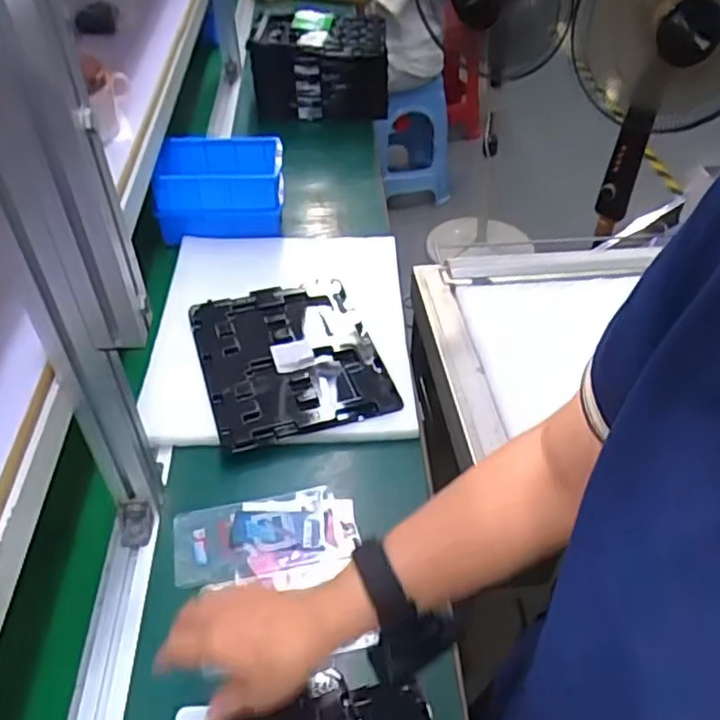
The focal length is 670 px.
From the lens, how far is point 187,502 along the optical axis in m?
0.741

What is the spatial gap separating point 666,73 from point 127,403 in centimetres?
142.3

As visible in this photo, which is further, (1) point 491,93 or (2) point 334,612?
(1) point 491,93

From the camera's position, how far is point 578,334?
1075 millimetres

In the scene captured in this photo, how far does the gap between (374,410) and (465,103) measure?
222.1 centimetres

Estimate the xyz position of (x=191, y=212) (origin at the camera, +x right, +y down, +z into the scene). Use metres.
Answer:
(-0.261, -0.229, 1.070)

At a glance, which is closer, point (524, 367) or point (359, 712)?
point (359, 712)

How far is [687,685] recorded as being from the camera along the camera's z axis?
24.0 centimetres

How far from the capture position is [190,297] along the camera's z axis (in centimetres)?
117.7

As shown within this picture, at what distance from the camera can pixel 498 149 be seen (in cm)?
210.3

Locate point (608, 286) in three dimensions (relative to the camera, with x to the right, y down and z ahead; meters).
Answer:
(0.405, -0.121, 1.079)

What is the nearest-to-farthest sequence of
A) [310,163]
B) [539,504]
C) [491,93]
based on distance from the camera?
[539,504] < [310,163] < [491,93]

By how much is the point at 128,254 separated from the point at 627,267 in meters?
0.828

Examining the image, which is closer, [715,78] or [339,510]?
[339,510]

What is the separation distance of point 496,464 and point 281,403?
0.410 meters

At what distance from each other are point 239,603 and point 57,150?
339 mm

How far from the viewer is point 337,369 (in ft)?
2.853

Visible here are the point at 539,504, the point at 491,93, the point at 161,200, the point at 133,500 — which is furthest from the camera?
the point at 491,93

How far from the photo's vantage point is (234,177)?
103.7 cm

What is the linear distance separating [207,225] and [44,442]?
1.881 ft

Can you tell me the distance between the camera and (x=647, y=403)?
0.282 m

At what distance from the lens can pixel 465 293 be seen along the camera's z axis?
3.519ft

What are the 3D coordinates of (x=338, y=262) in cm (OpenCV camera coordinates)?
(-3.6, -16.9, 117.8)
